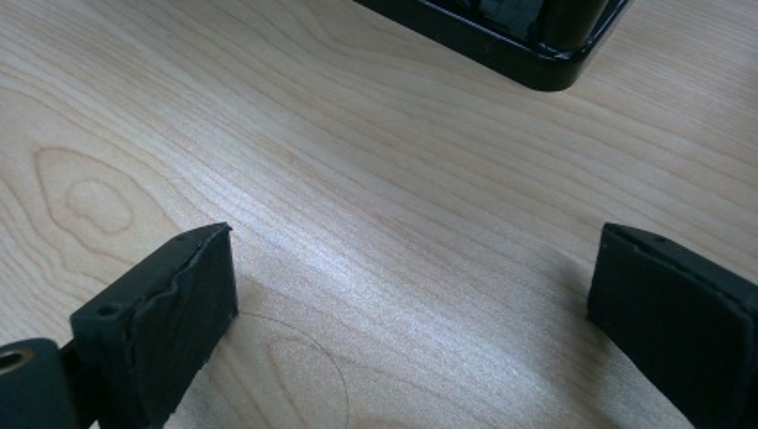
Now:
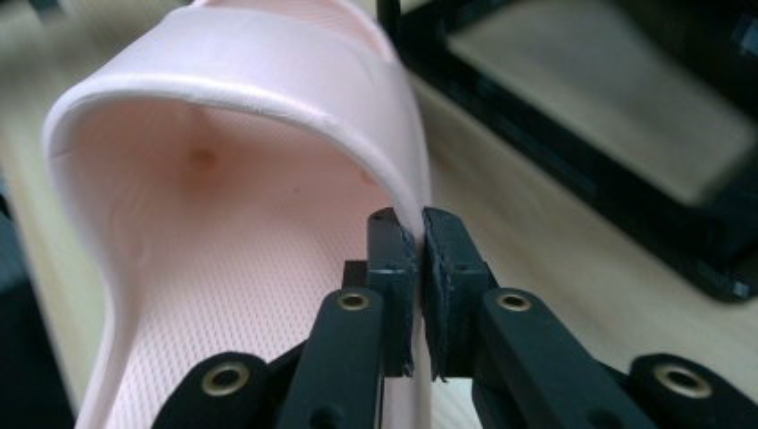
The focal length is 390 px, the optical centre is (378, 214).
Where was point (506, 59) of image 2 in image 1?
out of view
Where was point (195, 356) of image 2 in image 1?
out of view
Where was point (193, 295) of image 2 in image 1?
out of view
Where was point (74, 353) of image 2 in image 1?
out of view
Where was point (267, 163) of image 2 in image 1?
out of view
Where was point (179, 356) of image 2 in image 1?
out of view
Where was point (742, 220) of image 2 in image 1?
out of view
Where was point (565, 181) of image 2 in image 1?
out of view
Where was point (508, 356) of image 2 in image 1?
on the gripper
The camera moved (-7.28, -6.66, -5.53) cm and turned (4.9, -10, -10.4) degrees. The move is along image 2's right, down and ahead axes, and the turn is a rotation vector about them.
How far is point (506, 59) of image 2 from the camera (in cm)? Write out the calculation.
In image 1: out of view, so can't triangulate
Estimated depth ≈ 28.5 cm
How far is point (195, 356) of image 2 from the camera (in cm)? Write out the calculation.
In image 1: out of view, so can't triangulate
Estimated depth ≈ 14.6 cm
